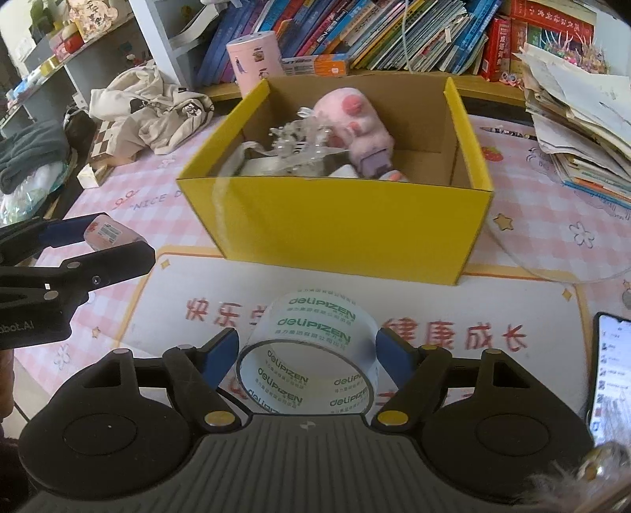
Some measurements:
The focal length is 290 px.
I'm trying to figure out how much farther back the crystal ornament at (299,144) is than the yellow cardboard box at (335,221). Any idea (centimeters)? 7.1
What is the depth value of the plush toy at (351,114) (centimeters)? 28.4
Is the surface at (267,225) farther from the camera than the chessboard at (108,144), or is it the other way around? chessboard at (108,144)
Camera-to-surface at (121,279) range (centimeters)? 12.9
